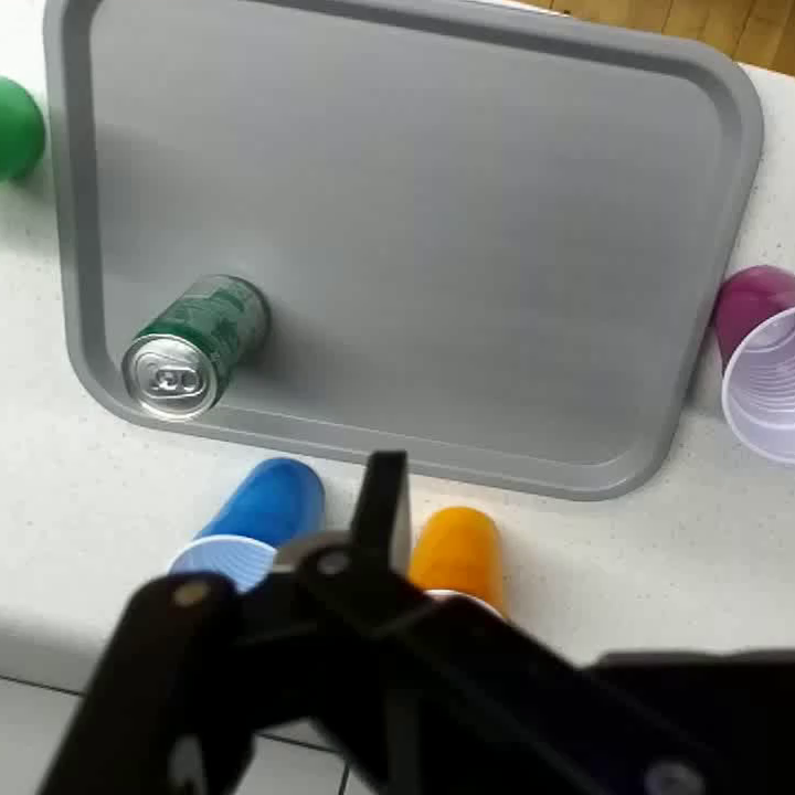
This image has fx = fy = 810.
Q1. I'm curious how wide the can at (204, 332) is. In m, please.
A1. I'd estimate 0.053 metres.

Q2. What is the direct line distance between the can at (204, 332) and the orange cup at (454, 564)? In m, please.
A2. I get 0.214 metres.

Q3. What distance separates the orange cup at (454, 564) from the camera? In m, please.
A3. 0.526 metres, roughly.

